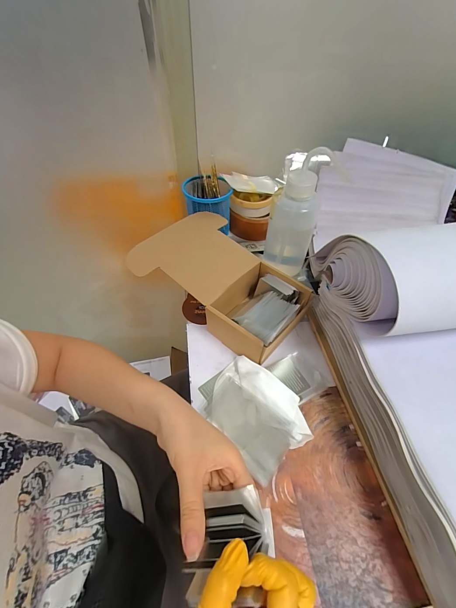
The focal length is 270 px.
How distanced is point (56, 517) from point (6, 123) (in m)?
0.98

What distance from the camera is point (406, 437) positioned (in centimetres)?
25.1

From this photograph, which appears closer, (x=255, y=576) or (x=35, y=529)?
(x=255, y=576)

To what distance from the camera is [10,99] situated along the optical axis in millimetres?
701

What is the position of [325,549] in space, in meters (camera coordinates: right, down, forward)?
(0.091, 0.231, 0.254)

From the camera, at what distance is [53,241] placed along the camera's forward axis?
1045mm

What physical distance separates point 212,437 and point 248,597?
0.11m

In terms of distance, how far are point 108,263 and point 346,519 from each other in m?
1.07

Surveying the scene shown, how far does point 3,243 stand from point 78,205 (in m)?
0.38

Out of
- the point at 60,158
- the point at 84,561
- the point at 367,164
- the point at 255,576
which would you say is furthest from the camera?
the point at 60,158

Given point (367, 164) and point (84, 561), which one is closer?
point (84, 561)

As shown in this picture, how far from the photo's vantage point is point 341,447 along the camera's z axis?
31.3cm

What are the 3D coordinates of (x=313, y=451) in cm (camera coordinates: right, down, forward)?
(9.8, 16.9, 30.9)

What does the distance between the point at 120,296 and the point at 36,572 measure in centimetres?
96.1

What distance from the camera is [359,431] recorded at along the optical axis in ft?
1.05

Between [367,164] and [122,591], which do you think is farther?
[367,164]

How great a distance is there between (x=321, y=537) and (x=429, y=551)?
0.289 ft

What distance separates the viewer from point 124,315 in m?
1.09

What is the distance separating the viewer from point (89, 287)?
1.13 metres

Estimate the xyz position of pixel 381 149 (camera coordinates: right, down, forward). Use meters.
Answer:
(0.270, -0.272, 0.476)

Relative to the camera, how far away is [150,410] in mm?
281

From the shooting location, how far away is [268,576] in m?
0.19

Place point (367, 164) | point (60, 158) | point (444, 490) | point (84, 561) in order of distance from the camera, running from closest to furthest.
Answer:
point (444, 490) → point (84, 561) → point (367, 164) → point (60, 158)
